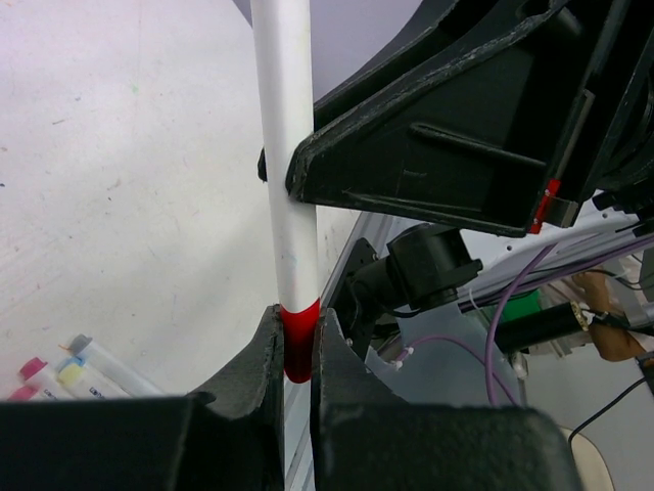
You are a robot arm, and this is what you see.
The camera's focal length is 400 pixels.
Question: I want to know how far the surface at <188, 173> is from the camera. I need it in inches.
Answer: about 14.8 in

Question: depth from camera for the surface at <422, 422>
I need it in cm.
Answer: about 3.3 cm

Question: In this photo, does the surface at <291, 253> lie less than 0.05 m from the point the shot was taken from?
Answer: no

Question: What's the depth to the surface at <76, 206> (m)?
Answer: about 0.278 m

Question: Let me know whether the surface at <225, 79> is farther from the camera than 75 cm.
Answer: no

